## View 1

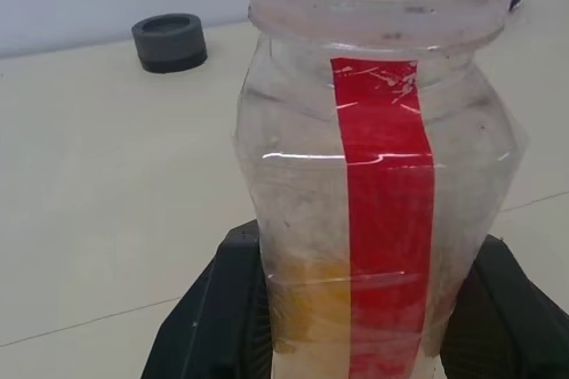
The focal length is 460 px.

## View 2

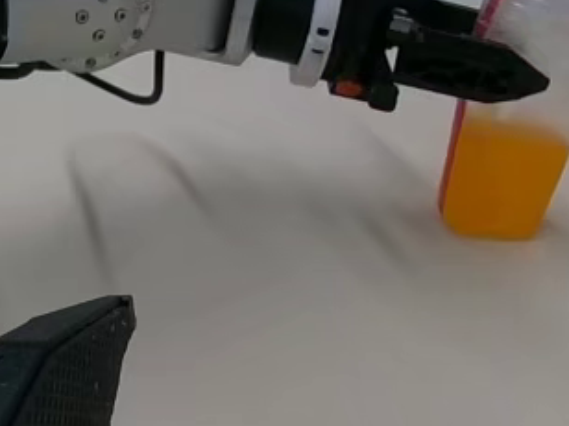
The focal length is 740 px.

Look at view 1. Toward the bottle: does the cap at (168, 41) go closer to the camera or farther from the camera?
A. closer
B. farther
A
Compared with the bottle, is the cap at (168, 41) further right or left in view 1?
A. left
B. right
A
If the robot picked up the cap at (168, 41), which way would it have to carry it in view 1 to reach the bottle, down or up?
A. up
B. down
B
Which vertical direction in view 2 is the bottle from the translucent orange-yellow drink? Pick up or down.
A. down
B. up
B
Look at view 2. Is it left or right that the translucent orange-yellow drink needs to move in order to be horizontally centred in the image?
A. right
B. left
B
